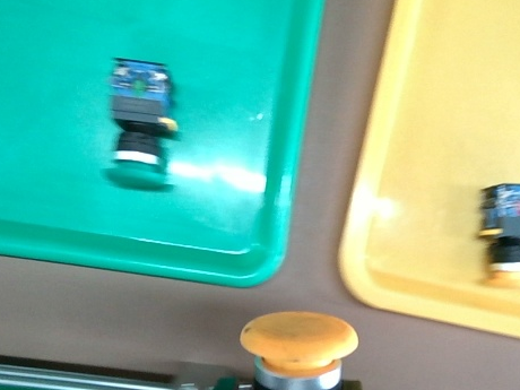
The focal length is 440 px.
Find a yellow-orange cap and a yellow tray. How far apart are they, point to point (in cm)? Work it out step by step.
Yellow-orange cap: at (299, 344), depth ≈ 13.6 cm
Yellow tray: at (519, 78), depth ≈ 35.5 cm
Difference in the image plane ≈ 23.9 cm
Depth difference = 35.5 − 13.6 = 21.9 cm
Straight-line distance = √(difference in the image plane² + depth difference²) = √(23.9² + 21.9²) = 32.4 cm
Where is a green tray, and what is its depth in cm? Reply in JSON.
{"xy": [40, 36], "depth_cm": 29.8}
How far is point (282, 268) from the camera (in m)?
0.328
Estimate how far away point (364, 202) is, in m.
0.312
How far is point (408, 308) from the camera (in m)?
0.321
